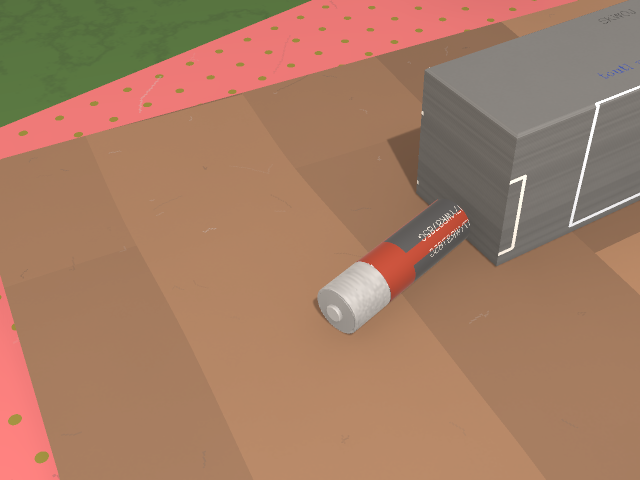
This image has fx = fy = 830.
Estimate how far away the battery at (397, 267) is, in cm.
22.8
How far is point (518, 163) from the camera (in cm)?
21.6
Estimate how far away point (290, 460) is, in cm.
19.3
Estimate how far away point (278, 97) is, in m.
0.310
